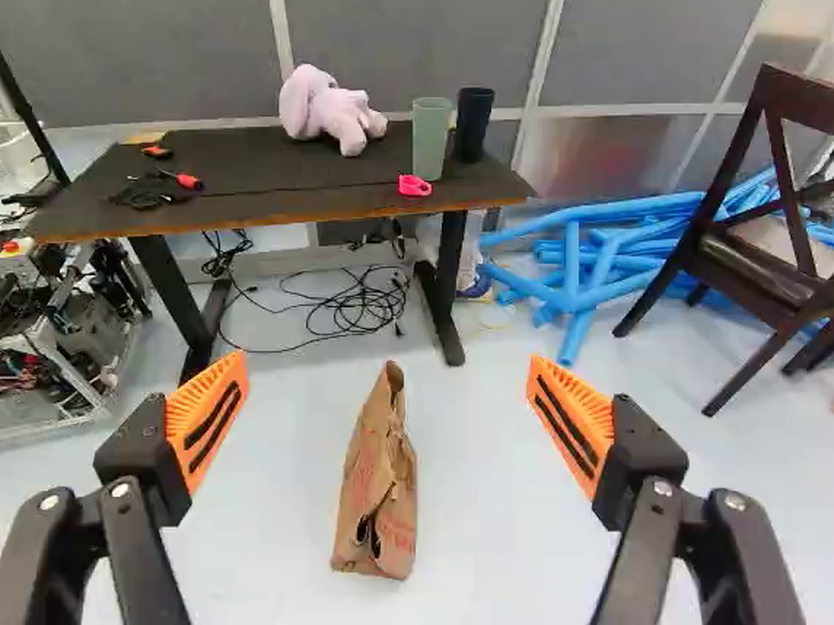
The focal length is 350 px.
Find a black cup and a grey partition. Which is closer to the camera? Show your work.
Black cup: pixel (471, 124), depth ≈ 88.6 cm
Grey partition: pixel (419, 12), depth ≈ 105.5 cm
Comparison: 88.6 < 105.5
Closer: black cup
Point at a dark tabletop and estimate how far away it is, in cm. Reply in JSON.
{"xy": [245, 159], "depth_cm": 95.5}
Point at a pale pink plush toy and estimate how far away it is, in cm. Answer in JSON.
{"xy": [330, 112], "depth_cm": 96.0}
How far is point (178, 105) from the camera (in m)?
1.14
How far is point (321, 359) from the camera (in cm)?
125.6
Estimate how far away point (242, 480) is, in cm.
94.1
